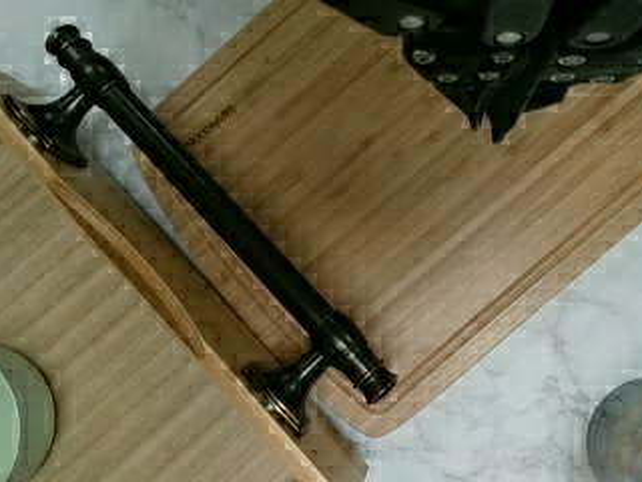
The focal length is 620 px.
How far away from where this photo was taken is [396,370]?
0.431m

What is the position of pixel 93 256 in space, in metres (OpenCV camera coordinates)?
(-0.164, 0.011, 0.461)

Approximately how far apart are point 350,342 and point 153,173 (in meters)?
0.210

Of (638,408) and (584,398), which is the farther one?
(584,398)

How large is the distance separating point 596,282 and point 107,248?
32.1 centimetres

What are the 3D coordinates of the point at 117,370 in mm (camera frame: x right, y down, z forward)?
(-144, 92, 454)

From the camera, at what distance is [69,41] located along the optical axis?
1.319 feet

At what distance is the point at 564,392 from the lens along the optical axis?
1.373 feet

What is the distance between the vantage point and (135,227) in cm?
41.6

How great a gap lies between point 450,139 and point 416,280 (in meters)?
0.104

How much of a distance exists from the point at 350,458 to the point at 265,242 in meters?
0.152

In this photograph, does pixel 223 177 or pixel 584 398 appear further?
pixel 223 177

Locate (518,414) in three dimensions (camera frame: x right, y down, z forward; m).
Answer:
(0.137, 0.120, 0.422)

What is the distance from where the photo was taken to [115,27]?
49.1 centimetres

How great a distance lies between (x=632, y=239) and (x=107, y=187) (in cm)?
36.6

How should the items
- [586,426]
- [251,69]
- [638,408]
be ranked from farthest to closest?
[251,69] → [586,426] → [638,408]

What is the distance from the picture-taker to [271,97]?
0.461 metres

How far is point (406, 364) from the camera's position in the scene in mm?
430

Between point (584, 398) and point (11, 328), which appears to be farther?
point (11, 328)

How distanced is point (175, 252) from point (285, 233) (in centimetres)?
7.8

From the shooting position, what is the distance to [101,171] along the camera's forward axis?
1.511 feet

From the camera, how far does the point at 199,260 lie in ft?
1.510

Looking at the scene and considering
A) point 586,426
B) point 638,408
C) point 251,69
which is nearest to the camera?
point 638,408
